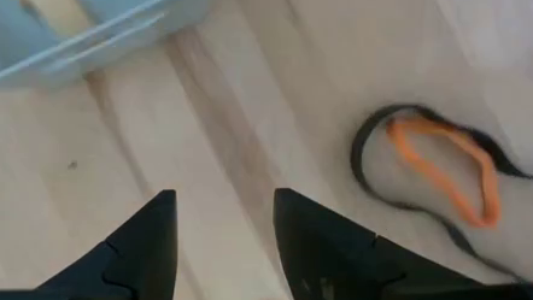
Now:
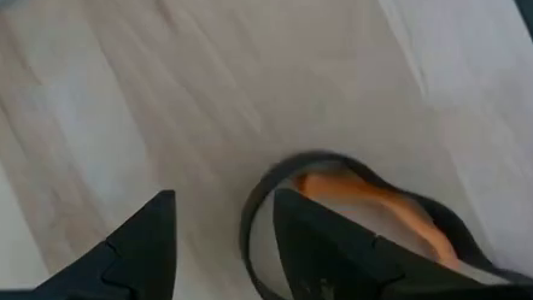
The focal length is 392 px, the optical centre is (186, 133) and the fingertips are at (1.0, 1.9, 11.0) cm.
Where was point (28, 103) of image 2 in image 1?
[215, 83]
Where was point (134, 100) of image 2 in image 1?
[279, 77]
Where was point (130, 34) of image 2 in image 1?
[275, 36]
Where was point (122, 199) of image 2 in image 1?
[275, 138]
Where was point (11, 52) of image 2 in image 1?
[202, 52]
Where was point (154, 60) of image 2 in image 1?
[291, 51]
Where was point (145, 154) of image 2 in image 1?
[287, 110]
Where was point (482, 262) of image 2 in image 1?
[512, 170]
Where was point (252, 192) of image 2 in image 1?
[358, 132]
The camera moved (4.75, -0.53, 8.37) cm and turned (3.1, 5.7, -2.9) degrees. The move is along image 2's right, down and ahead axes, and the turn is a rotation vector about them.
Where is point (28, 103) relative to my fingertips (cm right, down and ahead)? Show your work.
Same point in image 1: (215, 83)
Lens distortion: small
Corrected for the turn = (215, 83) rotated by (-3.1, -5.7, 2.9) degrees = (178, 105)
Disparity in x = 178 - 28 = 150 px
Pixels from centre = 178 - 186 = -8 px
Depth = (focal length * move right - pixels from centre * move ahead) / disparity = (392 * 4.75 - (-8) * 8.37) / 150 = (1862 - (-66.96)) / 150 = 1928.96 / 150 = 12.9 cm
Right of the camera = (x - centre x) * depth / focal length = (28 - 186) * 12.9 / 392 = -5.2 cm
Down from the camera = (y - centre y) * depth / focal length = (103 - 133) * 12.9 / 392 = -1.0 cm
Offset = (right, down, depth) - fingertips = (-5.2, -1.0, 12.9) - (1.0, 1.9, 11.0) = (-6.2, -2.9, 1.9) cm
If I closed now, would that point be between the fingertips? no
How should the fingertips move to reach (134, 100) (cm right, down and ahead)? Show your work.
Same point in image 1: (279, 77)
Lens distortion: small
Corrected for the turn = (279, 77) rotated by (-3.1, -5.7, 2.9) degrees = (240, 103)
Disparity in x = 240 - 134 = 106 px
Pixels from centre = 240 - 186 = 54 px
Depth = (focal length * move right - pixels from centre * move ahead) / disparity = (392 * 4.75 - 54 * 8.37) / 106 = (1862 - 451.98) / 106 = 1410.02 / 106 = 13.3 cm
Right of the camera = (x - centre x) * depth / focal length = (134 - 186) * 13.3 / 392 = -1.8 cm
Down from the camera = (y - centre y) * depth / focal length = (100 - 133) * 13.3 / 392 = -1.1 cm
Offset = (right, down, depth) - fingertips = (-1.8, -1.1, 13.3) - (1.0, 1.9, 11.0) = (-2.8, -3.0, 2.3) cm
If I closed now, would that point be between the fingertips? no
